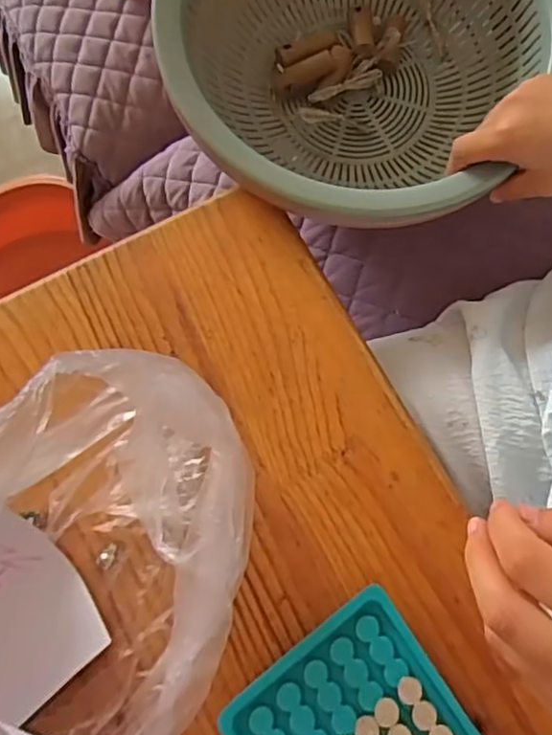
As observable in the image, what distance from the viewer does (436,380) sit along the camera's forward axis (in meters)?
0.422

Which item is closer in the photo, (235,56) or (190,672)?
(190,672)

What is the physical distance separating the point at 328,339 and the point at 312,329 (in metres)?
0.011

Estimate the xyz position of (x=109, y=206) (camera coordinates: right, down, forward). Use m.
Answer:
(-0.162, -0.162, 0.650)

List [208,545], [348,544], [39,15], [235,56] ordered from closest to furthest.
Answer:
[208,545] → [348,544] → [235,56] → [39,15]

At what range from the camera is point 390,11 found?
0.513m

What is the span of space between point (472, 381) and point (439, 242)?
0.477ft

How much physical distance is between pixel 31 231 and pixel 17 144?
28.5 cm

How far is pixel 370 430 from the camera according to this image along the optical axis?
0.389 meters

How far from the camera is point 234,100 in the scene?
48.7 centimetres

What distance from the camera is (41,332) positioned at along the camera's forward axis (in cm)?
42.8

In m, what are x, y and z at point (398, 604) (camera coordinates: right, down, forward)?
(0.065, 0.119, 0.362)

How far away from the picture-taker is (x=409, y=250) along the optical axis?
1.670 ft

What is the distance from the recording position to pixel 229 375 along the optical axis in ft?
1.332

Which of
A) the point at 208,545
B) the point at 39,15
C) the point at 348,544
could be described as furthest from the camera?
the point at 39,15

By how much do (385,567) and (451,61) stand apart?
1.302 ft

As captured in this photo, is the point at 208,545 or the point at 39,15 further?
the point at 39,15

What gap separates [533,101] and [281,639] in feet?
1.070

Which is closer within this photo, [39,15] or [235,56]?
[235,56]

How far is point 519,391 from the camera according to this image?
0.404m

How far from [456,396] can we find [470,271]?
5.38 inches

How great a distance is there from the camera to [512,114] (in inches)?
14.04

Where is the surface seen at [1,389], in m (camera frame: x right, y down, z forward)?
(-0.160, 0.009, 0.418)
